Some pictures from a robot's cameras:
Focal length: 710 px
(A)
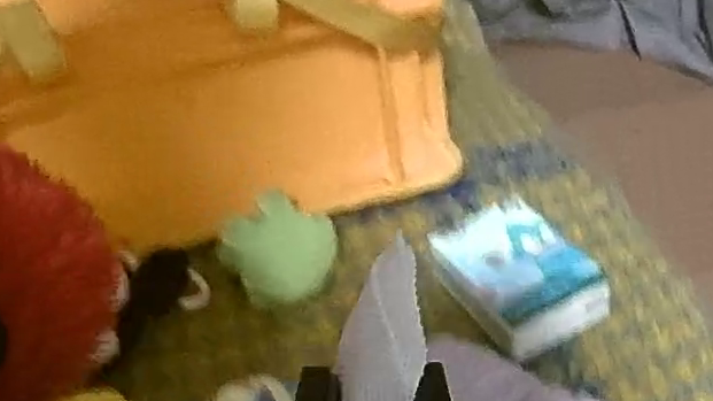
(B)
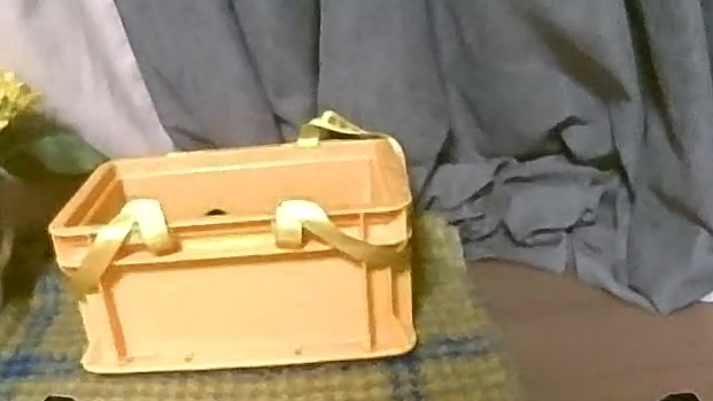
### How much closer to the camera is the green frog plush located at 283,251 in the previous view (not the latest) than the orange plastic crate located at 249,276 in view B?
21.8 cm

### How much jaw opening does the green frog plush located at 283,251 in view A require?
5.3 cm

